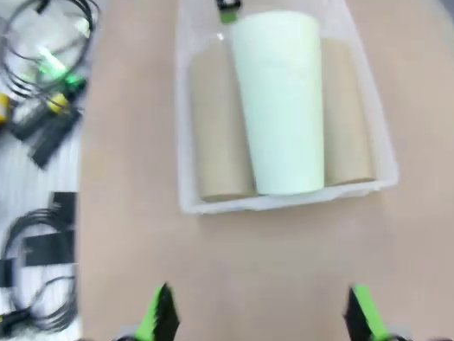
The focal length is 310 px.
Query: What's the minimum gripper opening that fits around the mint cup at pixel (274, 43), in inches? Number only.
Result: 2.8
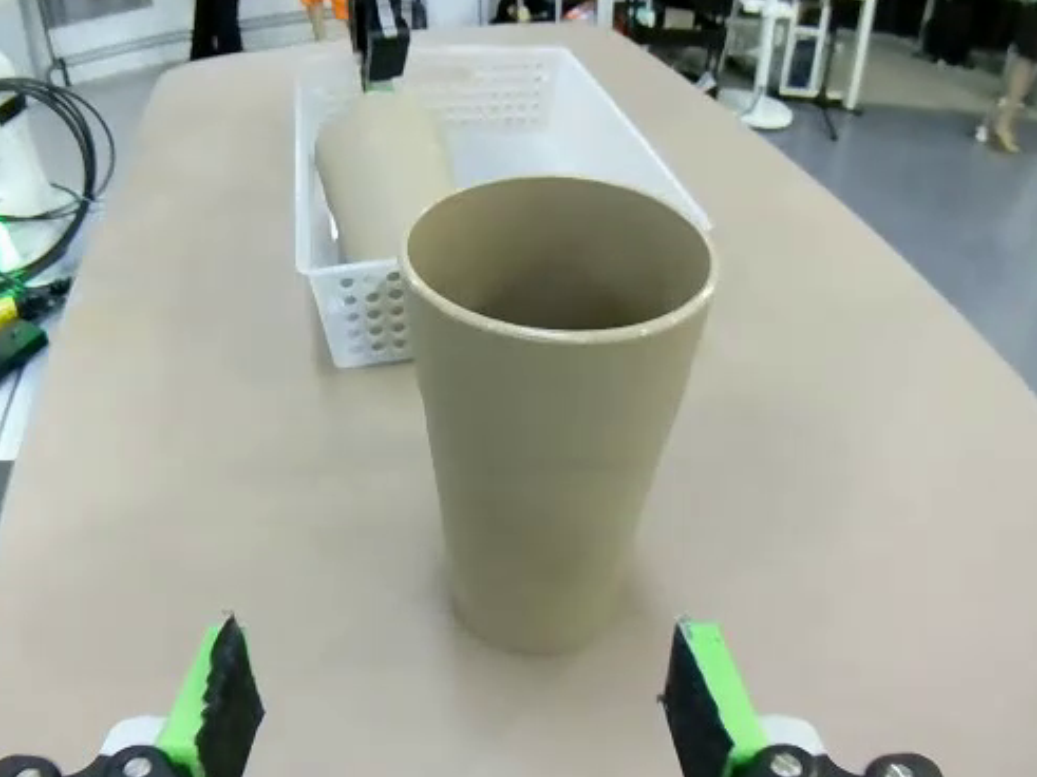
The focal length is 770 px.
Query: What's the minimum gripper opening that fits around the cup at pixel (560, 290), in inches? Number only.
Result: 2.8
